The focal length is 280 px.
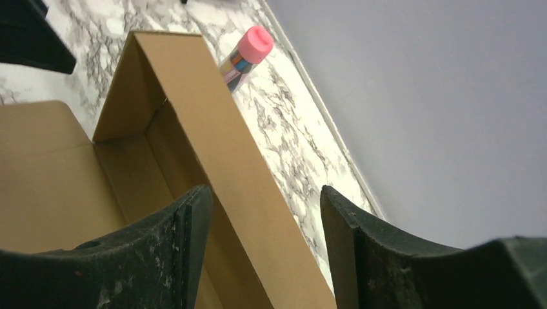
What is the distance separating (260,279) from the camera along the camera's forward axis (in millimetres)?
186

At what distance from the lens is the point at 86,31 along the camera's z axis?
37.0cm

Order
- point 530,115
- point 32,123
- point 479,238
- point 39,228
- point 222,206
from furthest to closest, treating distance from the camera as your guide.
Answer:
point 479,238
point 530,115
point 32,123
point 39,228
point 222,206

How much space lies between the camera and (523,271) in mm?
31

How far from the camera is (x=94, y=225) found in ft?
0.965

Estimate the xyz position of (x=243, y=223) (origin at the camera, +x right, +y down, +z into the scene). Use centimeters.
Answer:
(-2.2, 4.7, 19.5)

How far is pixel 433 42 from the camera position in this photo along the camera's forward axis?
18.59 inches

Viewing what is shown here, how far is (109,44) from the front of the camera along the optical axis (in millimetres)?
383

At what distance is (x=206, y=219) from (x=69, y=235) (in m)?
0.229

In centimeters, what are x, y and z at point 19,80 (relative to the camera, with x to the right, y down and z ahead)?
(-28.1, -8.3, 30.3)

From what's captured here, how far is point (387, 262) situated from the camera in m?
0.060

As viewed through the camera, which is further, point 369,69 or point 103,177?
point 369,69

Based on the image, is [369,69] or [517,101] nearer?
[517,101]

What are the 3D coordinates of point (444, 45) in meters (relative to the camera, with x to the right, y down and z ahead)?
(0.282, -0.186, 0.463)

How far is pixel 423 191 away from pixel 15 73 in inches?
25.94

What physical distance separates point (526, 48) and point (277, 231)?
45.5 cm

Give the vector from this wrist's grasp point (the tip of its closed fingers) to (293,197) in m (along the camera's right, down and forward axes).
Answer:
(0.037, 0.052, 0.331)

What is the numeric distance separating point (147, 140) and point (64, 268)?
0.342 meters

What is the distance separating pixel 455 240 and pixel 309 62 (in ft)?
1.602

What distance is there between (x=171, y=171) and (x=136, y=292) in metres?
0.289

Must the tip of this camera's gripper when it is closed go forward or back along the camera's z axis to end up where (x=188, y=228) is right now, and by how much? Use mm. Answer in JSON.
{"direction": "back", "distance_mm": 40}

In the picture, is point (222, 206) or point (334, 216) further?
point (222, 206)

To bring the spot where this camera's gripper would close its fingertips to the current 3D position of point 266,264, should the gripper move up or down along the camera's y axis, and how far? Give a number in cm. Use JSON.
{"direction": "down", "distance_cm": 5.6}

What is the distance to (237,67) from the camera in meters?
0.413

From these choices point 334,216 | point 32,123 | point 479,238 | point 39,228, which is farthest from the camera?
point 479,238

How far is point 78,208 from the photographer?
0.291 m

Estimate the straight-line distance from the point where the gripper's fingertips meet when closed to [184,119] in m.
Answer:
0.089
